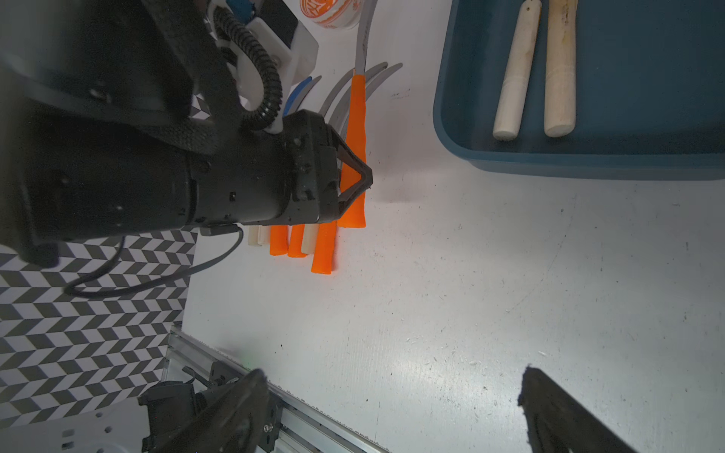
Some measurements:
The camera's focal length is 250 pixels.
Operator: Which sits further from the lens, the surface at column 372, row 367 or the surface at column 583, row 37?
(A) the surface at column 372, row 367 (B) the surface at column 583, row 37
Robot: A
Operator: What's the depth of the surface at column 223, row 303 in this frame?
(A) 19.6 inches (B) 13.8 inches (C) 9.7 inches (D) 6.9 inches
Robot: A
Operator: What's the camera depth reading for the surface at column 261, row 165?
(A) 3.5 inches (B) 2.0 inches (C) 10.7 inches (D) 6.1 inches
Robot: D
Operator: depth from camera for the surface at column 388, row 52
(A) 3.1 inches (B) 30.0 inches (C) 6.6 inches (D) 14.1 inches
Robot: D
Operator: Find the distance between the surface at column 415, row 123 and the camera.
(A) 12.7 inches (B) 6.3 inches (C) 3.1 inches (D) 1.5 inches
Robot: A
